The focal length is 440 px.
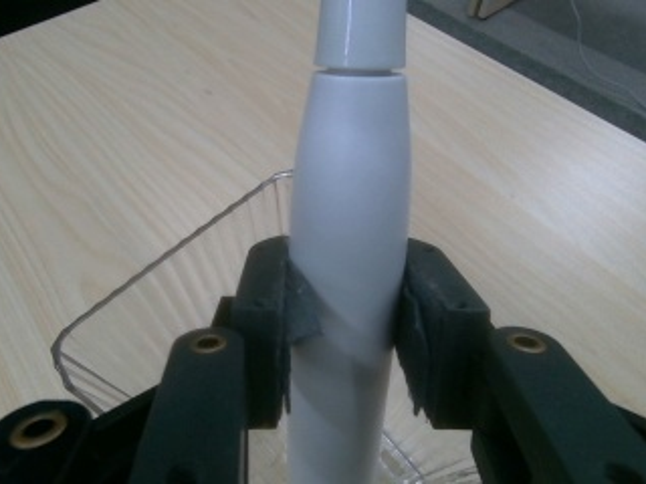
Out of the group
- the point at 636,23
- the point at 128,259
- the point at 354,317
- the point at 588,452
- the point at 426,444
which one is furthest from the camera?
the point at 636,23

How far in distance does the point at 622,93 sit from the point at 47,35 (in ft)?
5.597

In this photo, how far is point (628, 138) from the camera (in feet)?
1.091

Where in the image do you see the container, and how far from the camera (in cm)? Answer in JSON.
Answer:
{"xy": [176, 273], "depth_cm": 25.2}

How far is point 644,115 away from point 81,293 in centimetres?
173.2

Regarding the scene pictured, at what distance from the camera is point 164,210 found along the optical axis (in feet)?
0.909

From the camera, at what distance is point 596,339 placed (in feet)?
0.789

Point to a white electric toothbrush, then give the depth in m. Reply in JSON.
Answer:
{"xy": [350, 232], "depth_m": 0.083}

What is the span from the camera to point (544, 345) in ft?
0.231

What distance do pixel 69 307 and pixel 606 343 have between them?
29.2 centimetres

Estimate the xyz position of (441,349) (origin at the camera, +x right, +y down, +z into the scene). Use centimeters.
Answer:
(2.0, 1.8, 7.5)

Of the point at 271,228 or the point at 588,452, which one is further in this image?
the point at 271,228

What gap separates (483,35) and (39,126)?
67.37 inches

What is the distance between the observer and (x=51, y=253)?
256 mm

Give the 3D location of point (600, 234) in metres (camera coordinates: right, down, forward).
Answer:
(0.171, -0.004, 0.279)

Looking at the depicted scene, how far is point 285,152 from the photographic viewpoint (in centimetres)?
30.9

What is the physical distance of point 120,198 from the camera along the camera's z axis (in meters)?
0.281

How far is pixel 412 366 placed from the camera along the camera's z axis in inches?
3.36

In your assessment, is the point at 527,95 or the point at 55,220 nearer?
the point at 55,220
